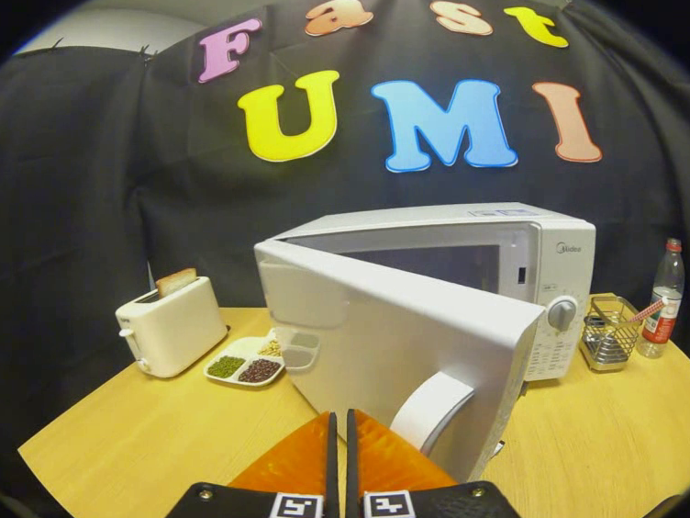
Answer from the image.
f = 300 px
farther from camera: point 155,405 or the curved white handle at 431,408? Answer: Point 155,405 is the farther one.
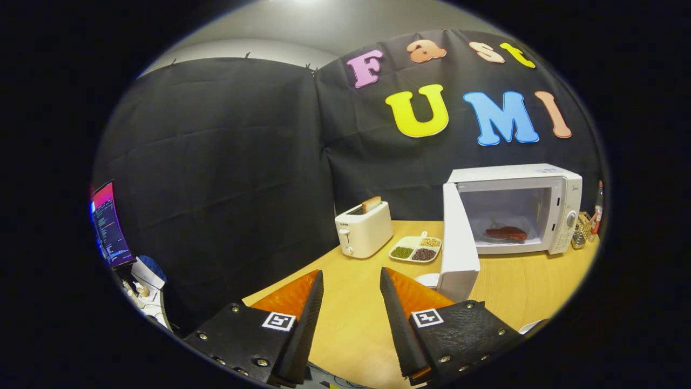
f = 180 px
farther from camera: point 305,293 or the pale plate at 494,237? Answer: The pale plate at 494,237 is the farther one.
